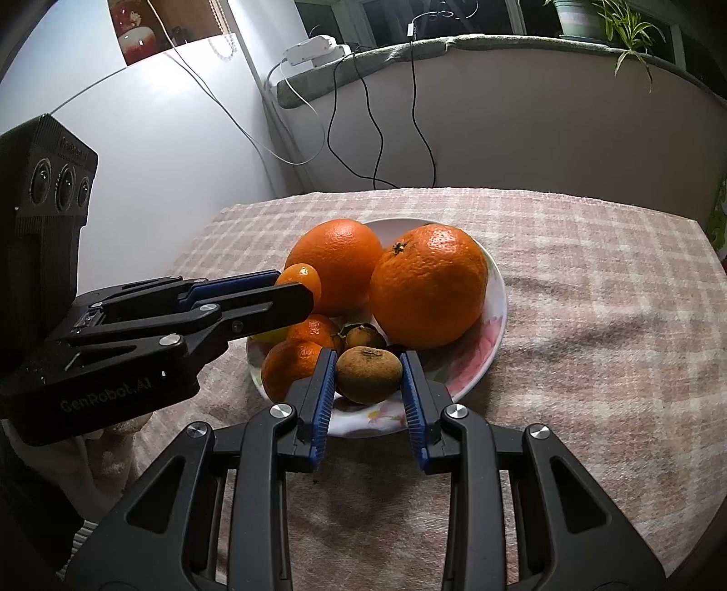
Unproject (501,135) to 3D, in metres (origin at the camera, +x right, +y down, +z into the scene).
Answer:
(0.274, -0.304, 0.456)

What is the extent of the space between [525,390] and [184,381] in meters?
0.17

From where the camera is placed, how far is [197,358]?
0.245ft

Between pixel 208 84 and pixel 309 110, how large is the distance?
0.26 meters

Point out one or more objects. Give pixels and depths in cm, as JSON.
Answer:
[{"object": "brown wrinkled fruit", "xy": [369, 373], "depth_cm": 10.5}]

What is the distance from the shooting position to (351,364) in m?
0.11

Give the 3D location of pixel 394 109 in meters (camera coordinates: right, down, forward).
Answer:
(0.061, -0.364, 0.490)

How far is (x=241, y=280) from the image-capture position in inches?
5.41

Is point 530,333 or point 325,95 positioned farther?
point 325,95

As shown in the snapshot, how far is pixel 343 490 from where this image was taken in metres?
0.12

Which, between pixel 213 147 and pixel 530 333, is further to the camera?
pixel 213 147

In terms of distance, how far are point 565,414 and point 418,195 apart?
0.28 metres

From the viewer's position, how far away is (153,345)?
64 mm

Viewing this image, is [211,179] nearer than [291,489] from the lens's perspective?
No

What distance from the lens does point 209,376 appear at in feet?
0.70

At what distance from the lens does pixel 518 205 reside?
25.7 cm

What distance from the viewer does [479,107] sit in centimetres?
43.0

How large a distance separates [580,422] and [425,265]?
129 millimetres
